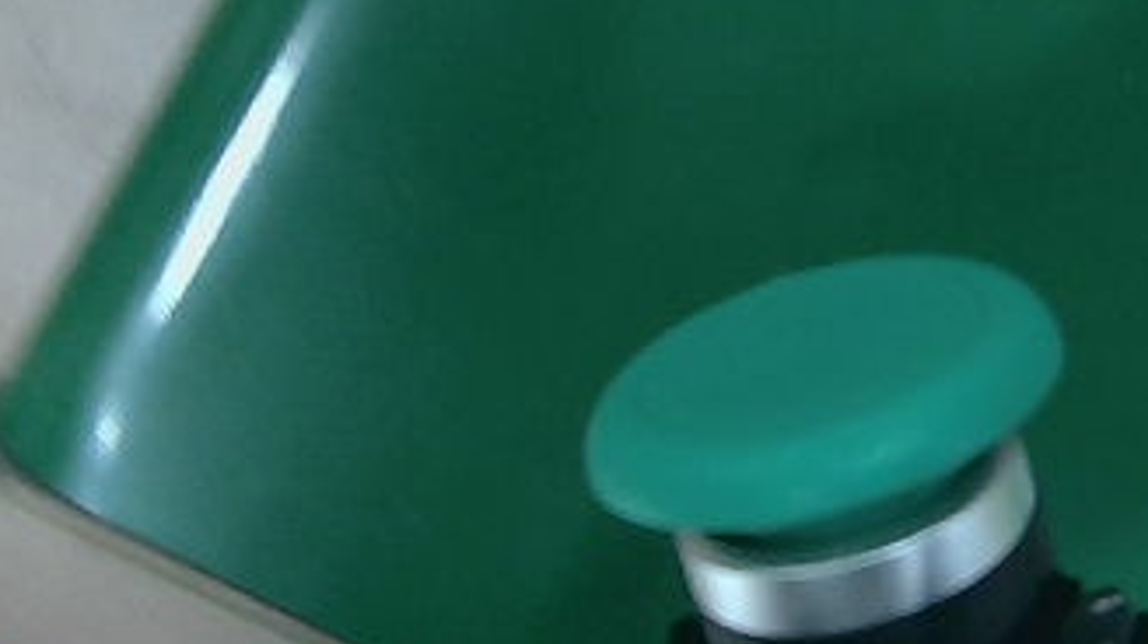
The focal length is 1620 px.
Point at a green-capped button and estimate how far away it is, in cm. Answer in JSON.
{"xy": [817, 400], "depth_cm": 14.3}
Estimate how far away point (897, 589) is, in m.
0.133
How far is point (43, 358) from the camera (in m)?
0.202
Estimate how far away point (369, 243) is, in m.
0.196
